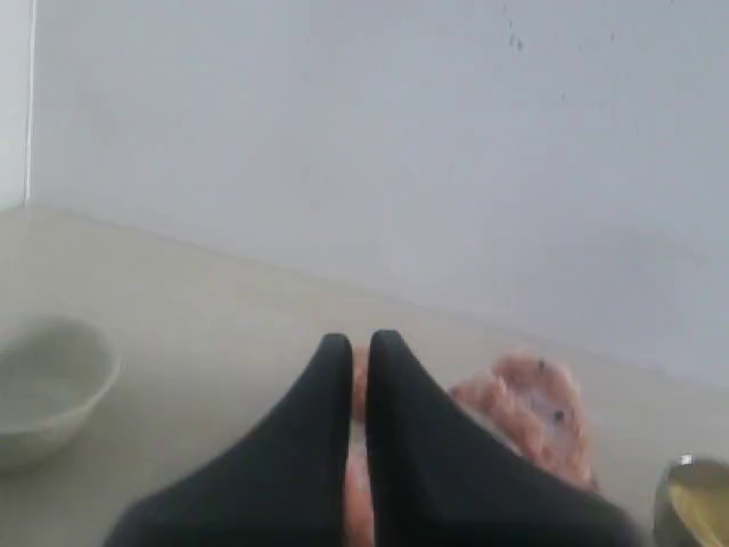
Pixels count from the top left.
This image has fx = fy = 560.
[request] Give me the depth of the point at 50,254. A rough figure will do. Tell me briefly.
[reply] The camera is separated from the point at 50,254 by 0.65m.
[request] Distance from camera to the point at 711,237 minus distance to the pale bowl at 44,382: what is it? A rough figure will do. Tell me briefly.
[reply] With the pale bowl at 44,382 set to zero depth, the point at 711,237 sits at 0.25m.
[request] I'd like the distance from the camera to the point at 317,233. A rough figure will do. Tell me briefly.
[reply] Measured from the camera, the point at 317,233 is 0.73m away.
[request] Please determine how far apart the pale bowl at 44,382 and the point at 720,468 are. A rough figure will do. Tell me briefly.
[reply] From the pale bowl at 44,382 to the point at 720,468 it is 0.53m.
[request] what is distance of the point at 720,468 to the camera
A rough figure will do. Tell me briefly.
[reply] The point at 720,468 has a depth from the camera of 0.44m.
